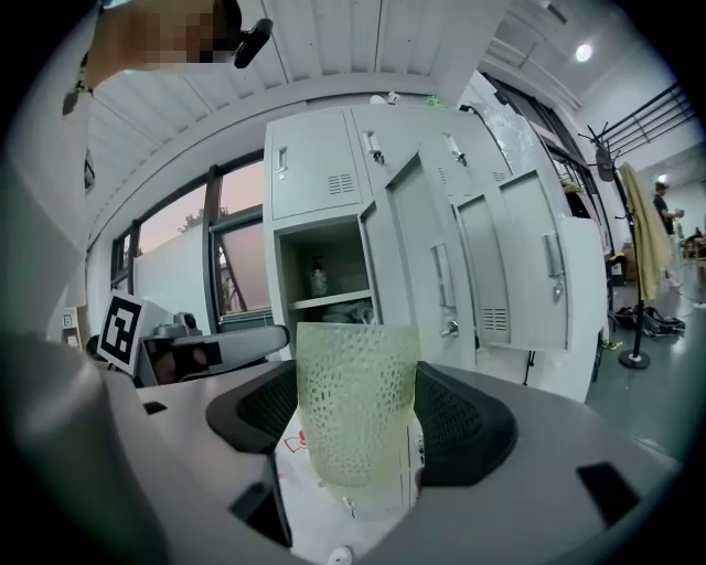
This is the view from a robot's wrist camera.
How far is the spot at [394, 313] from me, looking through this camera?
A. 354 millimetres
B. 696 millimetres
A
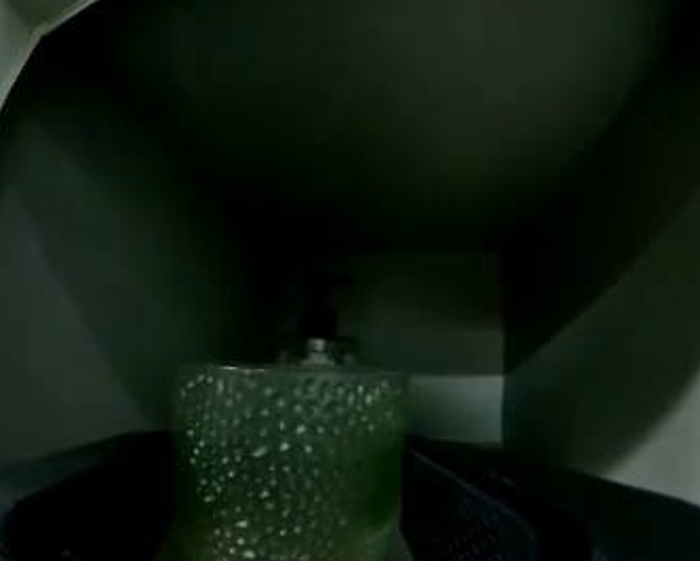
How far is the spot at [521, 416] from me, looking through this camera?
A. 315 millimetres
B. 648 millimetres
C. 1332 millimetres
A
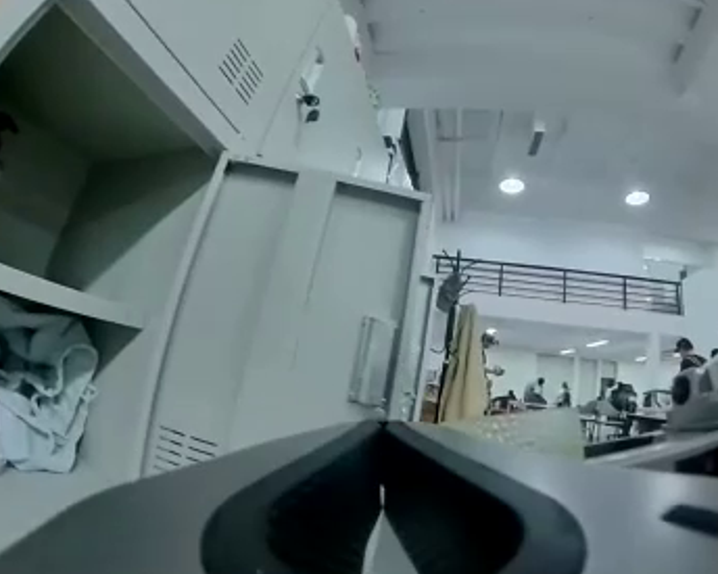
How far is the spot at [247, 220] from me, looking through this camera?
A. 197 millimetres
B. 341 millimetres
B
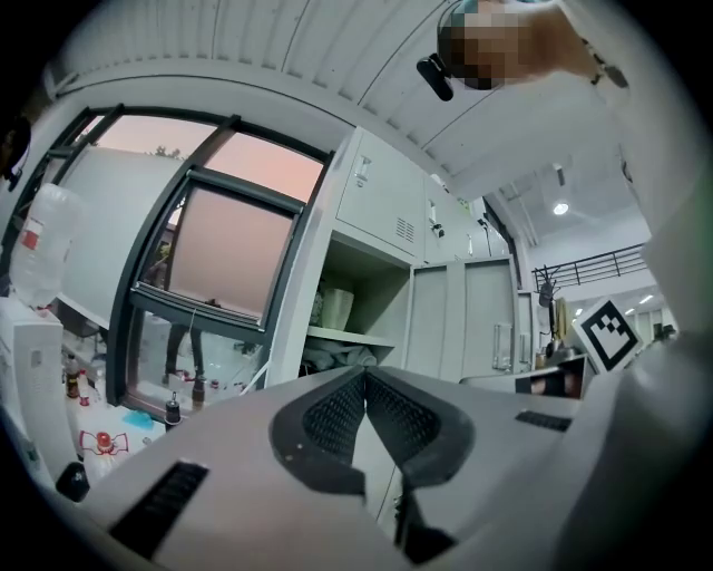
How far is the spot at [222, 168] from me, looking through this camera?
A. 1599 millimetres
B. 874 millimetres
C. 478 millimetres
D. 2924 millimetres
B
